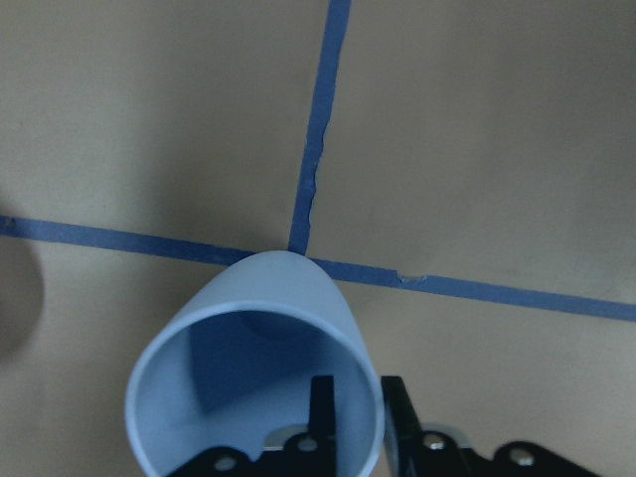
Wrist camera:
Input: I need to line up with the cup at (248, 348). How far sideways? Answer in cm.
Output: Maybe 4.9 centimetres to the left.
Input: tcp to the cup at (248, 348) along the approach axis, how far
Answer in cm.
Output: Close to 7.2 centimetres.
